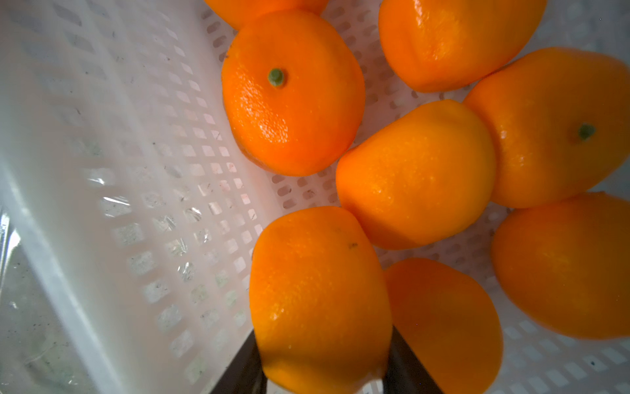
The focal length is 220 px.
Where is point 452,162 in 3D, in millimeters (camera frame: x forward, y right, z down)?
(85, 52, -14)

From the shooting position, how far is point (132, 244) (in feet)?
0.239

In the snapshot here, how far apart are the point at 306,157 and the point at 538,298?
132 millimetres

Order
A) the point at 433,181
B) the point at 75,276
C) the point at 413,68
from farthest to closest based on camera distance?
1. the point at 413,68
2. the point at 433,181
3. the point at 75,276

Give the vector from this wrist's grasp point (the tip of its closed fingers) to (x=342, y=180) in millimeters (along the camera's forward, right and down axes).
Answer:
(10, 11, -60)

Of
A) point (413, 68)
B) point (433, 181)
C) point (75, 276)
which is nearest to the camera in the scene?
point (75, 276)

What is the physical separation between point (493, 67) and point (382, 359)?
0.129m

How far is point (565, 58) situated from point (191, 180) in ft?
0.577

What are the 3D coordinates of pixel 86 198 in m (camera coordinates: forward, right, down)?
(0.066, -0.069, -0.001)

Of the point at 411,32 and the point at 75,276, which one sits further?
the point at 411,32

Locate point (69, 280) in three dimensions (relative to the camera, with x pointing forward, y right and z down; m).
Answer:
(0.060, -0.067, 0.020)

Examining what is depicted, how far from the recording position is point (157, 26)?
0.109 meters

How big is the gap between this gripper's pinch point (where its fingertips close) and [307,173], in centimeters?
6.5

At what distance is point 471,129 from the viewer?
8.8 centimetres

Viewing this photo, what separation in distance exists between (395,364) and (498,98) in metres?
0.114

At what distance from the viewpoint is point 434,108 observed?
0.095 metres

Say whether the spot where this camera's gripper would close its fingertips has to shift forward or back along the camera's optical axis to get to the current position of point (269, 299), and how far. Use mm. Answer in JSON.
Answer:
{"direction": "back", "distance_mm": 22}

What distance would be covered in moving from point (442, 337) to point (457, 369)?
0.015 metres

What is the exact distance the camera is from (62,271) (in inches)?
2.33

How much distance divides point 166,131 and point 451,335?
15.6 cm

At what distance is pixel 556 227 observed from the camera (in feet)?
0.350

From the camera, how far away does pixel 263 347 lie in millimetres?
71

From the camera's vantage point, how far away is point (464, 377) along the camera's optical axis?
10.3 cm

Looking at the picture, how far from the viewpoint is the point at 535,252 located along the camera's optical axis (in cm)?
11.0

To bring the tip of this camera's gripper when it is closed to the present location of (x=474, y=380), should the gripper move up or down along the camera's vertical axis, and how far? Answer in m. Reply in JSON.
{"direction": "down", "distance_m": 0.028}

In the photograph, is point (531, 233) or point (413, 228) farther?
point (531, 233)

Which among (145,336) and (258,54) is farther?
(258,54)
